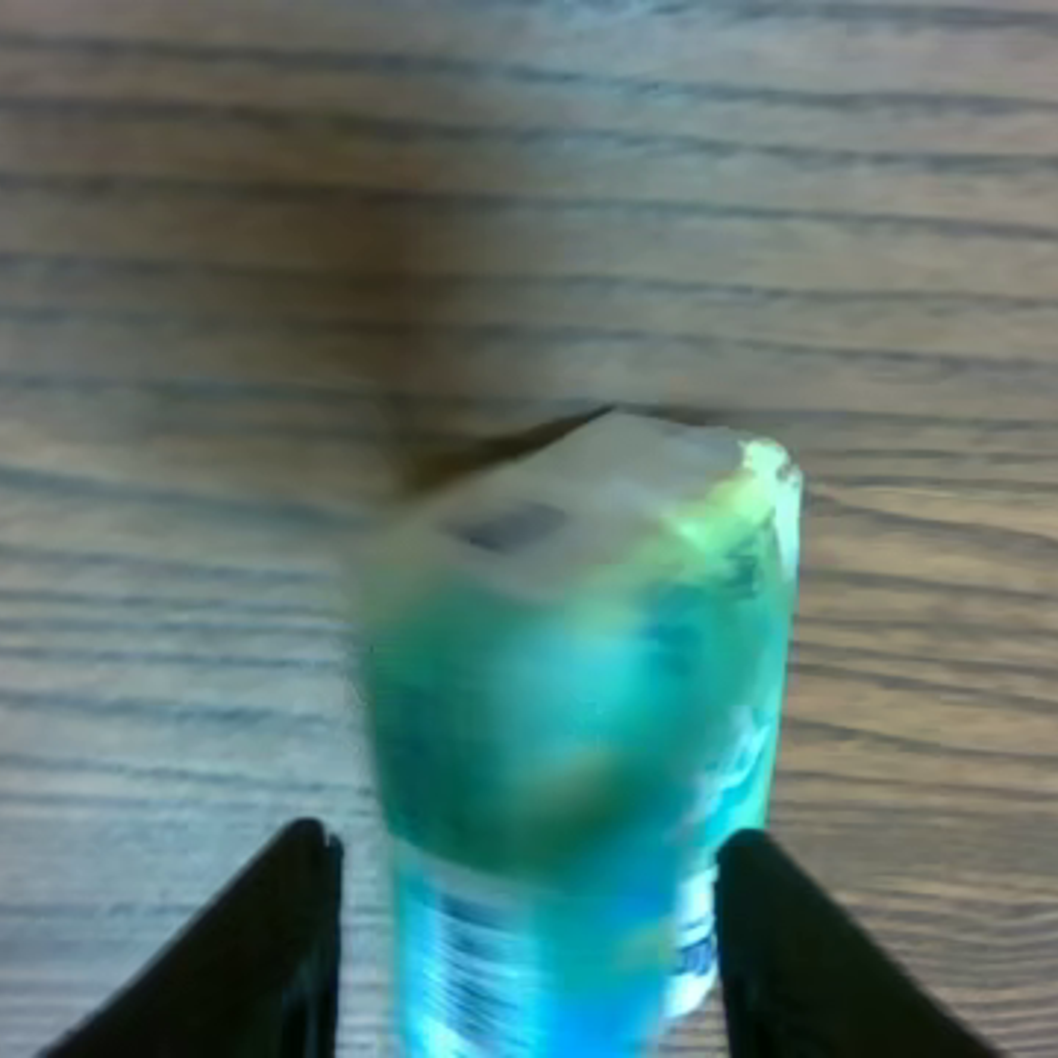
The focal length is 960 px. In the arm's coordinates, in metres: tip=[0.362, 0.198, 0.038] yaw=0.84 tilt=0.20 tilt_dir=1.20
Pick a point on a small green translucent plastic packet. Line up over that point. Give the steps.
Small green translucent plastic packet: at (574, 589)
Where the gripper would land: (543, 834)
Gap right in the image ≈ 0.005 m
Gap up in the image ≈ 0.023 m
Image right, in the arm's axes = (cos(yaw), sin(yaw)) = (cos(0.84), sin(0.84)) = (0.667, 0.745)
Image up, in the arm's axes = (-sin(yaw), cos(yaw)) = (-0.745, 0.667)
Move = gap right × image right + gap up × image up = 0.005 × (0.667, 0.745) + 0.023 × (-0.745, 0.667) = (-0.014, 0.019) m
Target = tip + move = (0.362, 0.198) + (-0.014, 0.019) = (0.348, 0.217) m
Length of the move = √((-0.014)² + 0.019²) = 0.024 m
Lined up already (within 0.02 m)? 0.024 ≥ 0.02, so no
